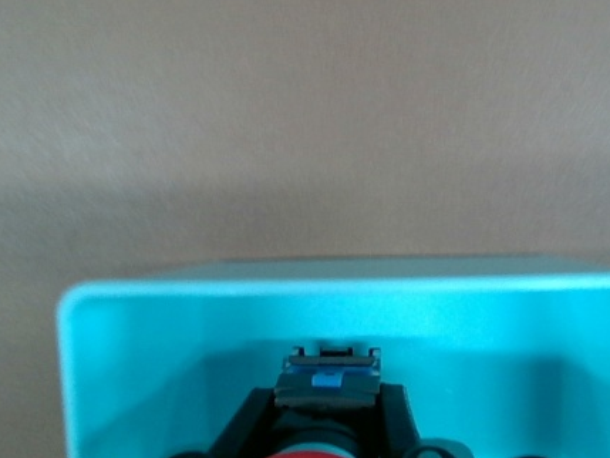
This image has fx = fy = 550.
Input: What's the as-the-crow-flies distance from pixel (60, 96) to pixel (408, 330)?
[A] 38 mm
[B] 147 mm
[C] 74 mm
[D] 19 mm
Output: [B]
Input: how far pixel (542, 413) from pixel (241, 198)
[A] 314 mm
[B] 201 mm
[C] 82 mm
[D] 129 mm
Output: [D]
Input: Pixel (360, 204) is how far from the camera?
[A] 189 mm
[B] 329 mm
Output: [A]
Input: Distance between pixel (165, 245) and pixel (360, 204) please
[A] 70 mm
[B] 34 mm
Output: [A]
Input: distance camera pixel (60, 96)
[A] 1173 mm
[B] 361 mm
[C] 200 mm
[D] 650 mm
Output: [C]
